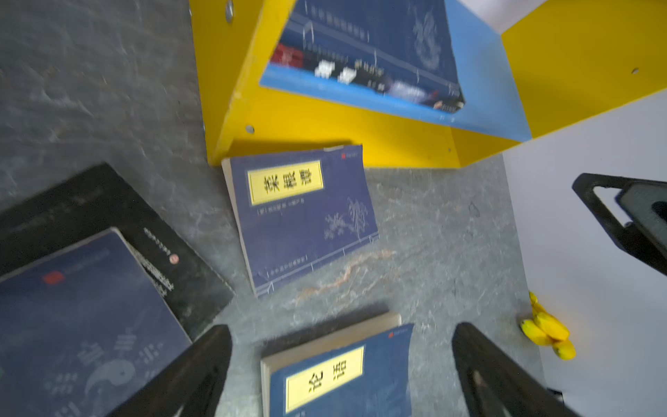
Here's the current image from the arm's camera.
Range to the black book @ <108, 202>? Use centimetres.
The camera is separated from the black book @ <108, 202> by 18.2 cm.
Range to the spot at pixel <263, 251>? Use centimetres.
The camera is separated from the spot at pixel <263, 251> by 24.1 cm.
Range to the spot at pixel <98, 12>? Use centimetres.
The camera is separated from the spot at pixel <98, 12> by 21.7 cm.
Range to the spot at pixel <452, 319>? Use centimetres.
The camera is separated from the spot at pixel <452, 319> by 41.1 cm.
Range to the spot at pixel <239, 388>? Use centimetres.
The camera is separated from the spot at pixel <239, 388> by 22.0 cm.
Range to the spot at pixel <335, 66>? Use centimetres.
The camera is separated from the spot at pixel <335, 66> by 14.8 cm.
